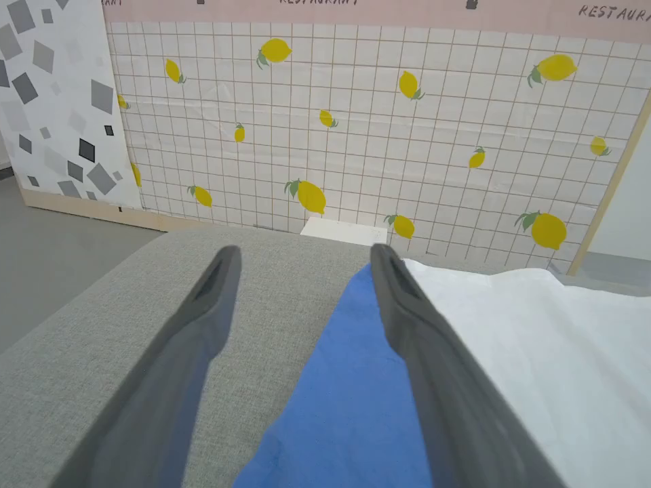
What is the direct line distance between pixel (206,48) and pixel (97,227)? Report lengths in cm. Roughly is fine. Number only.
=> 75
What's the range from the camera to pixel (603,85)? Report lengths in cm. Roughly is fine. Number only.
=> 69
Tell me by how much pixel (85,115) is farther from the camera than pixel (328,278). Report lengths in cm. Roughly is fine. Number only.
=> 59
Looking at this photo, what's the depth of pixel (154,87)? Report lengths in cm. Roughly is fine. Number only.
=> 85
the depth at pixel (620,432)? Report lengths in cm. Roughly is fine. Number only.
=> 21
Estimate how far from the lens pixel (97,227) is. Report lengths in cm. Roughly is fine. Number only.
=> 111
